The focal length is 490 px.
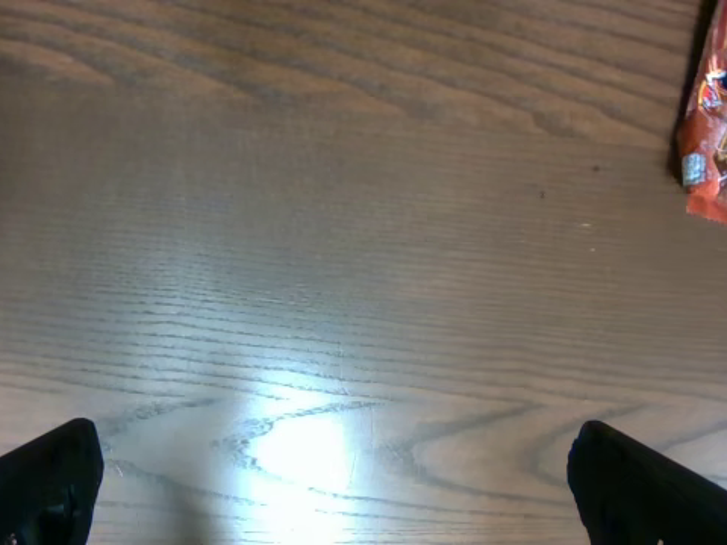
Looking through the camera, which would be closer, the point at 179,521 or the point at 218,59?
the point at 218,59

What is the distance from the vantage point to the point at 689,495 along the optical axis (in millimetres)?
68

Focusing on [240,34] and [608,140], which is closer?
[240,34]

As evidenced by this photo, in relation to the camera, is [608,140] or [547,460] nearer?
[608,140]

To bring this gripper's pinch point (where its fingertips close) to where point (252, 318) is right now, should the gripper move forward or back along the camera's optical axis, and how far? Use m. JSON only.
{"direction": "forward", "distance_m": 0.203}

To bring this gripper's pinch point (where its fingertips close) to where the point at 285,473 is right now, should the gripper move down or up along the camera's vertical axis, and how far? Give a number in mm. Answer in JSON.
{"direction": "down", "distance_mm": 100}

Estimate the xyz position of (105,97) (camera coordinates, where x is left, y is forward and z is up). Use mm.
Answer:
(138, 254, 94)

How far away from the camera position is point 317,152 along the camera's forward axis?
0.282 meters

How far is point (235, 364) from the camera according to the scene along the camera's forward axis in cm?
30.2

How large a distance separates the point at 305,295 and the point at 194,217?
0.262ft

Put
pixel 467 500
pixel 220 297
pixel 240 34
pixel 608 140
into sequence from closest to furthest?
1. pixel 240 34
2. pixel 220 297
3. pixel 608 140
4. pixel 467 500

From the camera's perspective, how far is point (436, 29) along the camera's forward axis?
0.918ft

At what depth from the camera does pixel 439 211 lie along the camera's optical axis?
305 mm

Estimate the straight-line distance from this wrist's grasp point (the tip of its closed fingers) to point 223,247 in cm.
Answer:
21.0

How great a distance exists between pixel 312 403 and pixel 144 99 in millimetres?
207

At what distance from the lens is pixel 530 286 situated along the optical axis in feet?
1.078

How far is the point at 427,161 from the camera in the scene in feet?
0.971

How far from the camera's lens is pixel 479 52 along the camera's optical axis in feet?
0.943

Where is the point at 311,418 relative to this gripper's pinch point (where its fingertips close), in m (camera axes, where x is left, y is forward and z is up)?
(0.028, 0.225, -0.062)

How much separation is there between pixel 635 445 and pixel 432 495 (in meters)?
0.300

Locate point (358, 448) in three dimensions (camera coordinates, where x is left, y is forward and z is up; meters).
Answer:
(0.004, 0.332, -0.119)

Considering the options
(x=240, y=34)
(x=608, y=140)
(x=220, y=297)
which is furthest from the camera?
(x=608, y=140)

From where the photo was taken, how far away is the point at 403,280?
0.311 m

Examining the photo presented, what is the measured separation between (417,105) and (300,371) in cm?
17.7

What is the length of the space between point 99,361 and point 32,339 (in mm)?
39

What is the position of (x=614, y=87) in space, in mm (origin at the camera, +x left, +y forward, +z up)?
(-153, 308, 113)

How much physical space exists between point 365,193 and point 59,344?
202 mm
